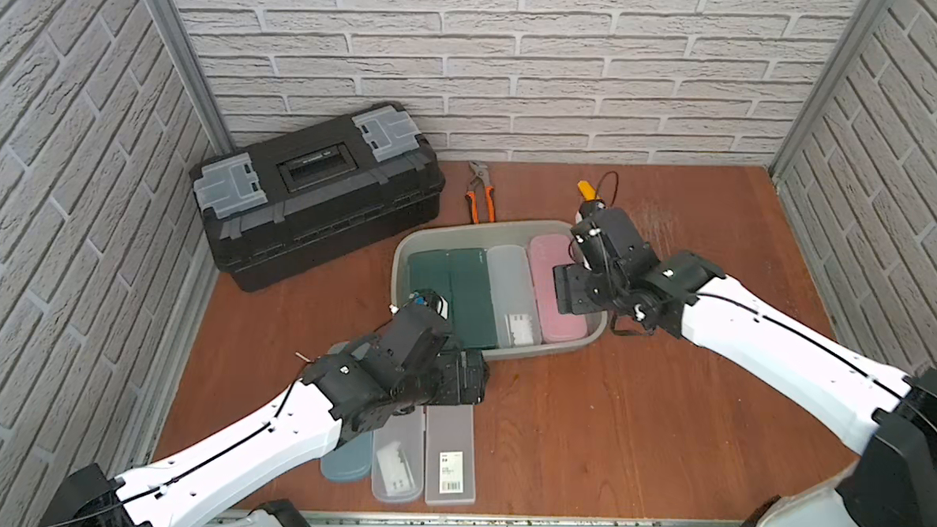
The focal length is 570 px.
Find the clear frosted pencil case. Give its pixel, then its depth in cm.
(512, 310), 99.5 cm
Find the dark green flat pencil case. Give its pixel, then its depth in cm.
(472, 312), 97.9 cm
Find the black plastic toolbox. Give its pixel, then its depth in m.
(279, 212), 0.930 m
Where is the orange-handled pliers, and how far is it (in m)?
(480, 181), 1.199 m
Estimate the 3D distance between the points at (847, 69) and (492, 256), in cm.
72.2
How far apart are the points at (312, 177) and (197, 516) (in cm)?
61.7
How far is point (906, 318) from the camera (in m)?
0.90
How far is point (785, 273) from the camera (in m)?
1.07
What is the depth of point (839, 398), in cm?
45.9
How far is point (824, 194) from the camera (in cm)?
112.2
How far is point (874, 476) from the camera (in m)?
0.44
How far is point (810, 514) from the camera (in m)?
0.56
